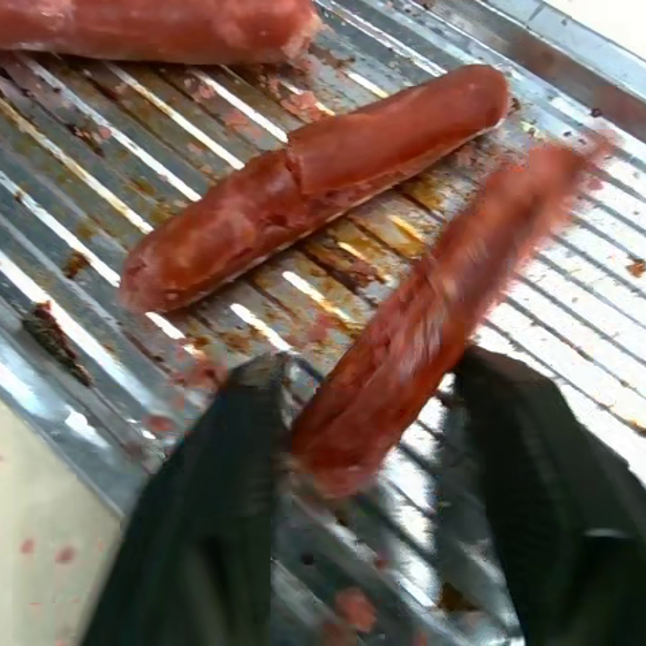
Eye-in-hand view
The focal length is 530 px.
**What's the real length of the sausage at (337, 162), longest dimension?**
Physically, the sausage at (337, 162) is about 94 mm in length.

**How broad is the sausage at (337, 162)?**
From the image, the width of the sausage at (337, 162) is estimated at 17 mm.

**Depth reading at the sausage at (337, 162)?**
Seen from the camera, the sausage at (337, 162) lies at a depth of 107 mm.

